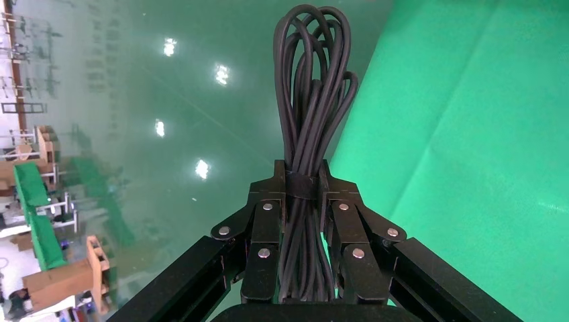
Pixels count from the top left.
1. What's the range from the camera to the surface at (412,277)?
Approximately 9.4 centimetres
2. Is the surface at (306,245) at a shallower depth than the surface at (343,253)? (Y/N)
N
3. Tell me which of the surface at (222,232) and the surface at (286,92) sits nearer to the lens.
The surface at (222,232)
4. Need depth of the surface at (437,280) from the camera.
Approximately 8.6 centimetres
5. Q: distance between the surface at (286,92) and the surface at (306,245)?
Approximately 8.2 centimetres
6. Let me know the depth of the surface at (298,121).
Approximately 15.6 centimetres
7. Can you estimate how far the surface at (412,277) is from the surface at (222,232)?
Approximately 6.6 centimetres
